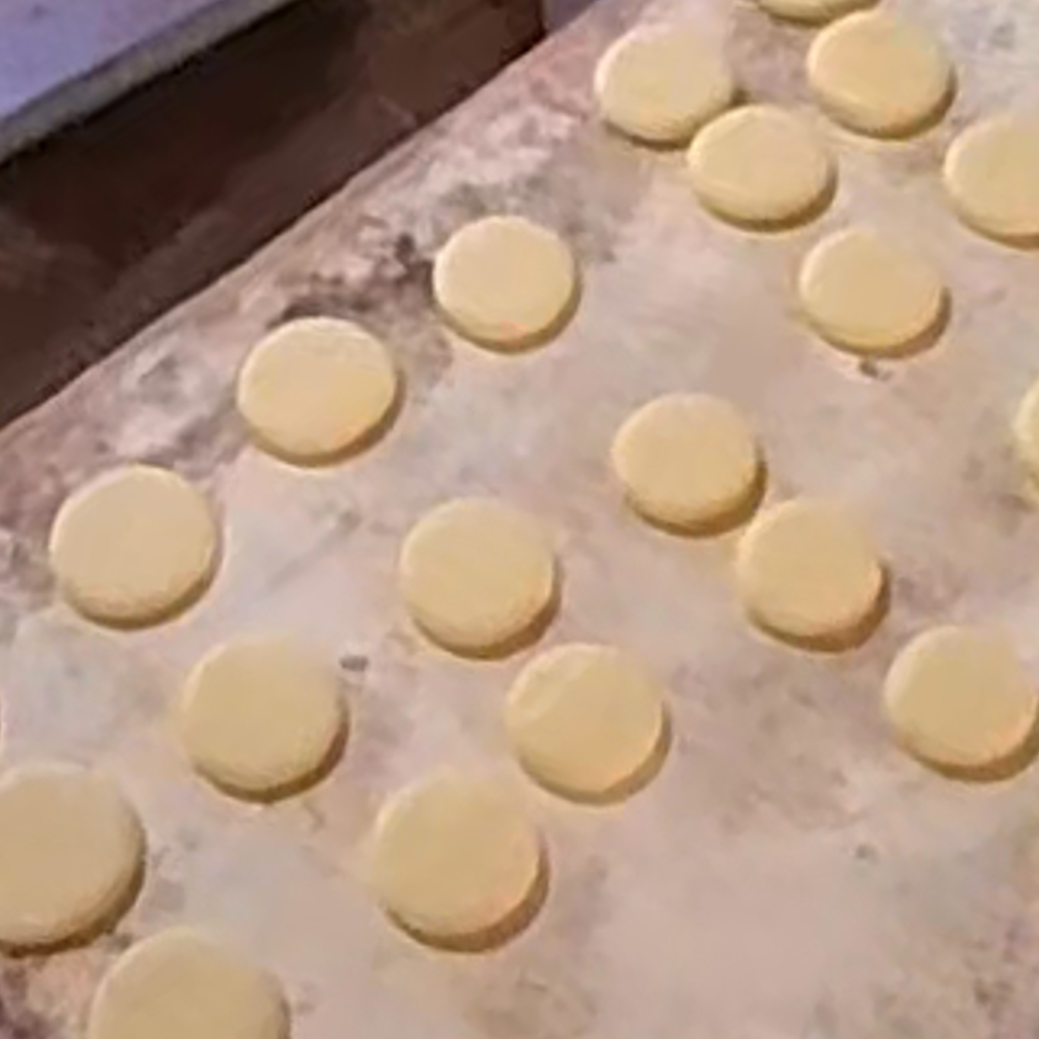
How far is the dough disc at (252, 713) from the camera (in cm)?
63.3
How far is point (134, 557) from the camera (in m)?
0.66
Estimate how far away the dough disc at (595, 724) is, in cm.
62.9
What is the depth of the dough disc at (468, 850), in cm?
61.0
